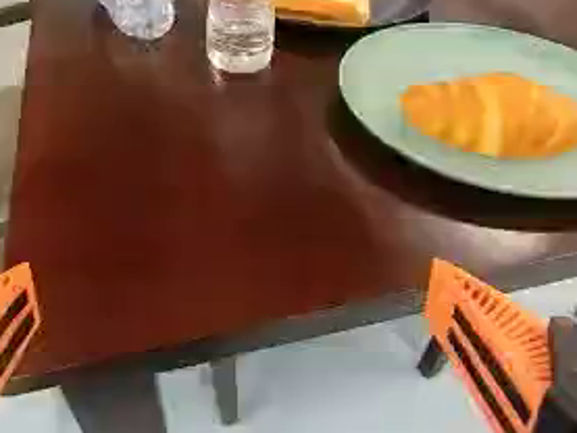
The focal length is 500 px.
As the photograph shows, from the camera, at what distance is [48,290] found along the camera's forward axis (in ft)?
0.905

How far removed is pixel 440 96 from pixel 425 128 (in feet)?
0.086

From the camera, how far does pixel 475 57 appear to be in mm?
492

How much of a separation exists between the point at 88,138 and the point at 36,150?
3.9 cm

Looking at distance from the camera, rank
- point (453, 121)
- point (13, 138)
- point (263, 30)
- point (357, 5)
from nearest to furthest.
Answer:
1. point (453, 121)
2. point (263, 30)
3. point (357, 5)
4. point (13, 138)

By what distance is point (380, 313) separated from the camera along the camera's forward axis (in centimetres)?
31.1

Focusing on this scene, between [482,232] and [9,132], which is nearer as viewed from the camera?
[482,232]

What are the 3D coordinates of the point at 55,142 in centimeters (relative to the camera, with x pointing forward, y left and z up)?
(36.1, 17.9, 5.7)

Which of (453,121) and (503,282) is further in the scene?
(453,121)

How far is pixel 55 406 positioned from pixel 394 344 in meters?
0.674

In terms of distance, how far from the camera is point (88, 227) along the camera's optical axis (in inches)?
12.14

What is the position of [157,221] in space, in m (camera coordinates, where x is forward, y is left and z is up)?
(0.318, 0.086, -0.003)

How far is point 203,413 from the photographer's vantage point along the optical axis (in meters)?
0.938

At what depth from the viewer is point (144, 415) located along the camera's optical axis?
0.348 m

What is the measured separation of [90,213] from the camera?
0.317 meters

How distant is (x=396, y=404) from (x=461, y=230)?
74.3 centimetres

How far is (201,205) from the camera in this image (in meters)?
0.333

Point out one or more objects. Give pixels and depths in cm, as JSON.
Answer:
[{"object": "dark wooden table", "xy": [153, 217], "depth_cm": 32.0}, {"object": "pale green plate", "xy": [380, 94], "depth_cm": 43.0}, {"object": "golden croissant", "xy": [503, 117], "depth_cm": 37.6}]
